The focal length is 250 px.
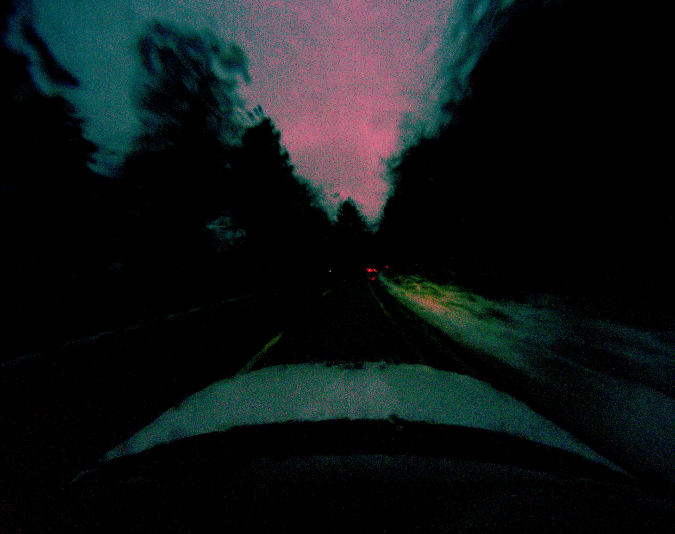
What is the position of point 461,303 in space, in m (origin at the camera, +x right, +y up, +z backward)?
(3.70, -1.17, -7.80)

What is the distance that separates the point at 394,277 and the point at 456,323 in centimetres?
1710

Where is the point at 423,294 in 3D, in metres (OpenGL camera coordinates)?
(3.66, -1.29, -11.46)

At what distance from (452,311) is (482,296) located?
3.43 ft

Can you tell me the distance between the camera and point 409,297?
492 inches

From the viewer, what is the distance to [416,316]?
7.39m

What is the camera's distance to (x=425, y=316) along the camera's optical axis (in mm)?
7022

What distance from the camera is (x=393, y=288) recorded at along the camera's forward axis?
57.2 ft

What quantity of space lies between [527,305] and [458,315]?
2114 mm

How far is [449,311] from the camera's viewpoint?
26.6 feet

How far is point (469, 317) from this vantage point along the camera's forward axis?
7.01 meters

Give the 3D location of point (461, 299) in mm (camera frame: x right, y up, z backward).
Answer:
(3868, -1076, -8172)

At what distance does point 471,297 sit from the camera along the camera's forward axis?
25.8 ft

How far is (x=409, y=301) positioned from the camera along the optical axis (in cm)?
1160

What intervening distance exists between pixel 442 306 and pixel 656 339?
576 cm

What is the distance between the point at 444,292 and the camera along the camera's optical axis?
9.78 m
